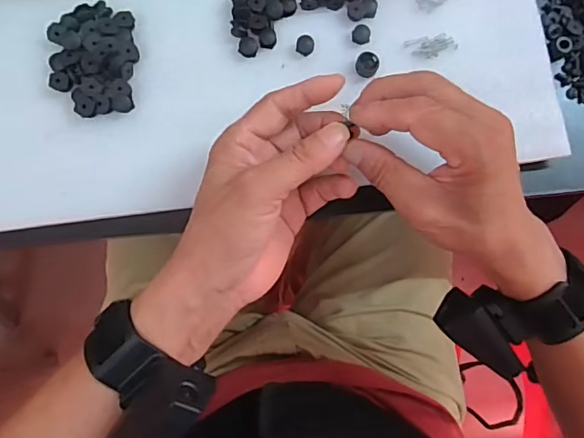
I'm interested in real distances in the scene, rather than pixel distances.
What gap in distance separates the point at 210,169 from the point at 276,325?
8.99 inches

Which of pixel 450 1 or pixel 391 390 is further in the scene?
pixel 391 390

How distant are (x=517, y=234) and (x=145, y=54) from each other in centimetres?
28.0

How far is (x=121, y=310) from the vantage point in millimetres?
293

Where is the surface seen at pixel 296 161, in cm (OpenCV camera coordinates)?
(0.3, -3.2, 26.7)

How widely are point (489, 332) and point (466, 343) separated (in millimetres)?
18

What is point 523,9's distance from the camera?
361 mm

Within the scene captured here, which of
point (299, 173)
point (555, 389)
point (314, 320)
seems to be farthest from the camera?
point (314, 320)

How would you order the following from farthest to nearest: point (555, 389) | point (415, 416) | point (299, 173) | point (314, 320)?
point (314, 320) → point (415, 416) → point (555, 389) → point (299, 173)

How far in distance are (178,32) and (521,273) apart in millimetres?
287

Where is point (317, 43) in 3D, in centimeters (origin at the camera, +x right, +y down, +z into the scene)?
(2.0, -13.3, 35.8)

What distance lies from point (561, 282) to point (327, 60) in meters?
0.222

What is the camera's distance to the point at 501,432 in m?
0.716

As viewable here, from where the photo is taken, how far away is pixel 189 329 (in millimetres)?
292

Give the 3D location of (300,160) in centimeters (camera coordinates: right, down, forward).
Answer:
(0.6, -3.3, 26.8)

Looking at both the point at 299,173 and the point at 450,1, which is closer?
the point at 299,173

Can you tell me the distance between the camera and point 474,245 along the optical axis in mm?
273

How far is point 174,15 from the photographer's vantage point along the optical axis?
13.99 inches

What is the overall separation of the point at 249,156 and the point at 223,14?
0.134m

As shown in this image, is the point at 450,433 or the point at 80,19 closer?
the point at 80,19

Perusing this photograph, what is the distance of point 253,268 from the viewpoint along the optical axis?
28.8 cm

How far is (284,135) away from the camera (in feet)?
1.031

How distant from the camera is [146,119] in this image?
0.350 metres
